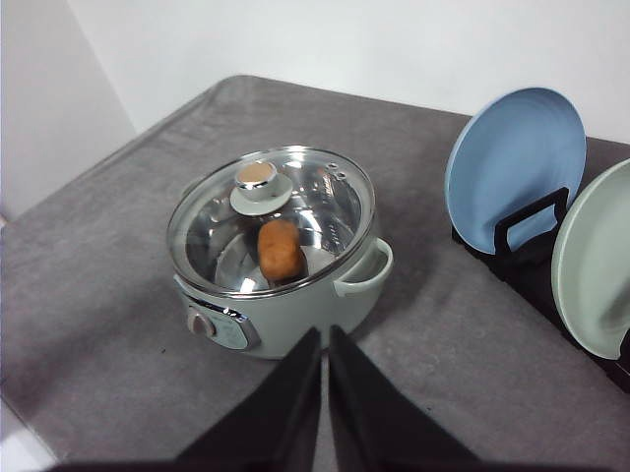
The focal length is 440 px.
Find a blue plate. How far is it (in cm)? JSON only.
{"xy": [519, 151], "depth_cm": 54.2}
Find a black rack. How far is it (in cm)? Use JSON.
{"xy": [524, 267], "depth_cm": 54.2}
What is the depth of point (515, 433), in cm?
42.8
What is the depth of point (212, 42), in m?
1.10
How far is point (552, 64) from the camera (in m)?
0.68
